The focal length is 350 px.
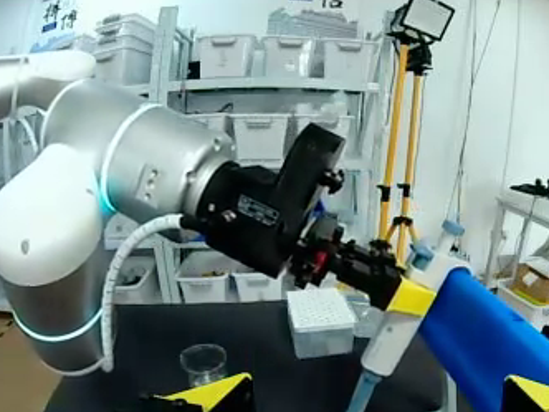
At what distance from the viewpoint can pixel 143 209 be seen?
25.4 cm

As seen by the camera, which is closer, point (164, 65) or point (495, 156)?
point (164, 65)

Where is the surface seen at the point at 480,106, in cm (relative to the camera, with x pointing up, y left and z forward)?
(81.2, -148.2, 223.5)

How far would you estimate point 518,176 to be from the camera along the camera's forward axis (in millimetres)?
2354

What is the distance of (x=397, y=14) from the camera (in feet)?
4.795

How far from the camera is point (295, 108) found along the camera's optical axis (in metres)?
1.706

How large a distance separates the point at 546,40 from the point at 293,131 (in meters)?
2.389

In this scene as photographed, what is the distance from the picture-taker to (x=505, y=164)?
2334mm

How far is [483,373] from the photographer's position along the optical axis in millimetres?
172

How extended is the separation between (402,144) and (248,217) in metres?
2.217

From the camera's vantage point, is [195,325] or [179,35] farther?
[179,35]

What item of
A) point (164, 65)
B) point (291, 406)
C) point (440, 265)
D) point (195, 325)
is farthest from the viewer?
point (164, 65)

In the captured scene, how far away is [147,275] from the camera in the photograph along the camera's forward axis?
6.453 ft

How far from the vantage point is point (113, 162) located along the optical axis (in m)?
0.252

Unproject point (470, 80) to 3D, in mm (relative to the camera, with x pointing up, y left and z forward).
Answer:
(999, -1369, 2191)

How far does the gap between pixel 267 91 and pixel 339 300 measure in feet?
5.697

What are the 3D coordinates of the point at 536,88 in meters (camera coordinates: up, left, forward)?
(1.092, -2.051, 2.186)

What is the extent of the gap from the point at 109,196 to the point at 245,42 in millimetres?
1626

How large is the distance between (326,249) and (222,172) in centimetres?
9.4

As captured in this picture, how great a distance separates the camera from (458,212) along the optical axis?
2.377 metres

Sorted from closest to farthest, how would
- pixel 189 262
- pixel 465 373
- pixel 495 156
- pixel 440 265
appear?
pixel 465 373
pixel 440 265
pixel 189 262
pixel 495 156

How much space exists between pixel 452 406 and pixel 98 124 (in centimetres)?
49.6

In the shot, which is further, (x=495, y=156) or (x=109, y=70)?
(x=495, y=156)
